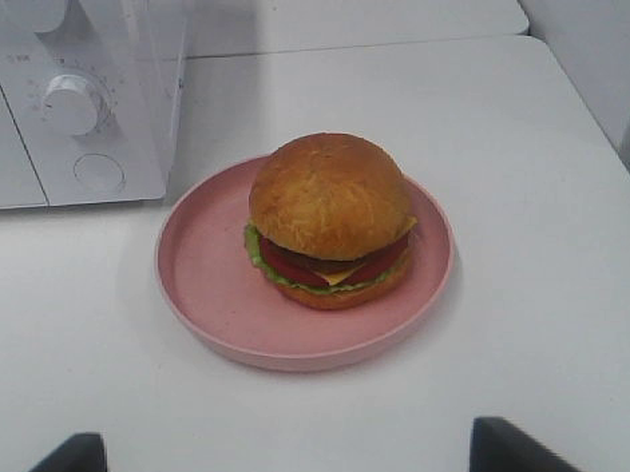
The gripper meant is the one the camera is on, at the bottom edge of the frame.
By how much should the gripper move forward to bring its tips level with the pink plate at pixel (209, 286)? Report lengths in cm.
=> Roughly 34 cm
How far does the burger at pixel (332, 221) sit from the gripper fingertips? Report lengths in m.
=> Roughly 0.28 m
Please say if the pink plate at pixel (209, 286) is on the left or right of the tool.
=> Left
